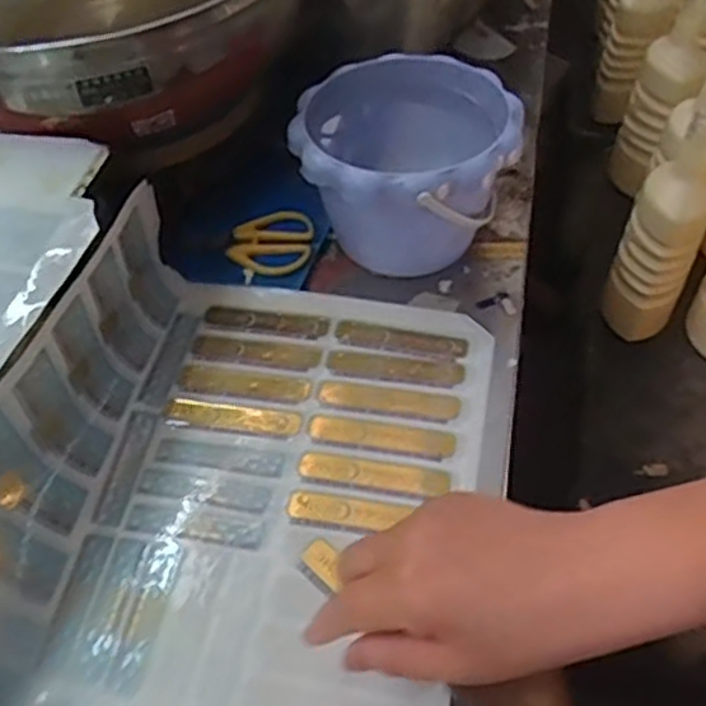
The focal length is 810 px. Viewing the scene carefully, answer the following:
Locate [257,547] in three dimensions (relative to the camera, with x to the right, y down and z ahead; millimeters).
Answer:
(-56, 114, 472)

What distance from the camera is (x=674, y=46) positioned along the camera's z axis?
920 millimetres

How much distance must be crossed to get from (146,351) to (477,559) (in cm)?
31.5

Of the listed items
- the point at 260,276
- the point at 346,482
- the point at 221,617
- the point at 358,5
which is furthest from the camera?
the point at 358,5

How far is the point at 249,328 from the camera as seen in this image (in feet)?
1.933

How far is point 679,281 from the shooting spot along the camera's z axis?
816 millimetres

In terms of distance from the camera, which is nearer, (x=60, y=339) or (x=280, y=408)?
(x=60, y=339)

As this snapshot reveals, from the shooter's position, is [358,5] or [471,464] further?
[358,5]

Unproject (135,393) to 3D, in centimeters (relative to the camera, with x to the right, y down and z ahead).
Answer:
(-15.0, 2.8, 55.5)

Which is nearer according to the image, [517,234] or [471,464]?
[471,464]

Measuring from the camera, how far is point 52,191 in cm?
49.1

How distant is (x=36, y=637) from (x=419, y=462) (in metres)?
0.239

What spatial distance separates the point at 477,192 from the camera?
0.534 m

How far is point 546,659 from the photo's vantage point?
0.340 meters

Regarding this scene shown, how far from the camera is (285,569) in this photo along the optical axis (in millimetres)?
463

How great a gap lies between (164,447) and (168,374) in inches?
2.45

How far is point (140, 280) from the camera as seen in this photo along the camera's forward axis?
1.868ft

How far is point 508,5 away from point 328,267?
1.437 feet

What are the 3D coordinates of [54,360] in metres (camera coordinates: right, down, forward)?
(-0.178, 0.005, 0.478)

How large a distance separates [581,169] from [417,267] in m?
0.772

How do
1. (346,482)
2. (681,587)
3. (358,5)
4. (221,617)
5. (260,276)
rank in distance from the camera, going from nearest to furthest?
(681,587) < (221,617) < (346,482) < (260,276) < (358,5)

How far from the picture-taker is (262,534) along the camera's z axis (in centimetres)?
47.7

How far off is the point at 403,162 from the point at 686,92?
42.6 centimetres
